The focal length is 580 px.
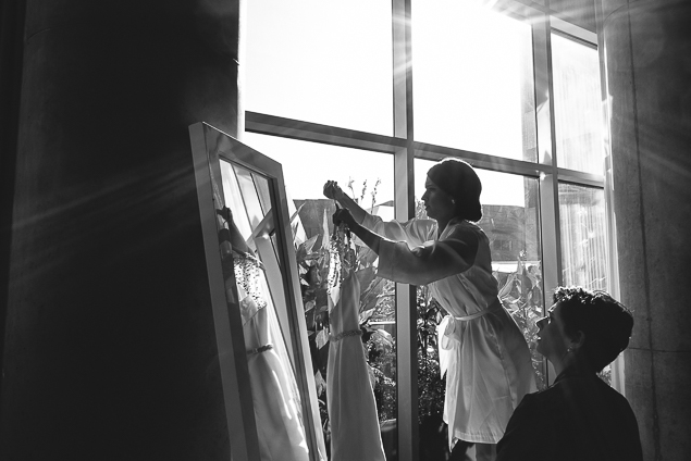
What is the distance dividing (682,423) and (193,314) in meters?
3.04

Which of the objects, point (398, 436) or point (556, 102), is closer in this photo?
point (398, 436)

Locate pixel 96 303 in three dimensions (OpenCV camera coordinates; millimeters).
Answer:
(-703, 208, 1692)

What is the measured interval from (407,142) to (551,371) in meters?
2.18

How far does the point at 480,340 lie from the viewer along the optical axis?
7.71 ft

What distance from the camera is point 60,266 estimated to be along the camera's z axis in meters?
1.71

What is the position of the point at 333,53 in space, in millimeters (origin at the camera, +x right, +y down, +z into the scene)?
(-67, -1026, 3372)

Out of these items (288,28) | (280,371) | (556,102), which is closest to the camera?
(280,371)

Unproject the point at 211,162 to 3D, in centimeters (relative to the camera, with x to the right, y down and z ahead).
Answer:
(-37, -19, 163)

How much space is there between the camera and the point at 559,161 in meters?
4.61

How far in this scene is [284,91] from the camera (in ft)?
10.3

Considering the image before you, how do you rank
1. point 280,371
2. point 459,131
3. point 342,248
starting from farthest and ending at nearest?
point 459,131, point 342,248, point 280,371

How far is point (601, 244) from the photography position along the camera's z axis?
4894 mm

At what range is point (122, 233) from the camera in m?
1.72

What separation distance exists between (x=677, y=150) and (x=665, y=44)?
0.66m

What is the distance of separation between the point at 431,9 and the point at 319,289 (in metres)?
2.09

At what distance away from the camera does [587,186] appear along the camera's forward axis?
491 cm

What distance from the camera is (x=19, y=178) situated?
1.82 metres

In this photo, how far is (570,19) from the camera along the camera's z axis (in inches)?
190

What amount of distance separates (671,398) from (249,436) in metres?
2.97

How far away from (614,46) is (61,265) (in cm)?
351

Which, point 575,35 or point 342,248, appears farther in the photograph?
point 575,35

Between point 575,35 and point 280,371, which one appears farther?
point 575,35
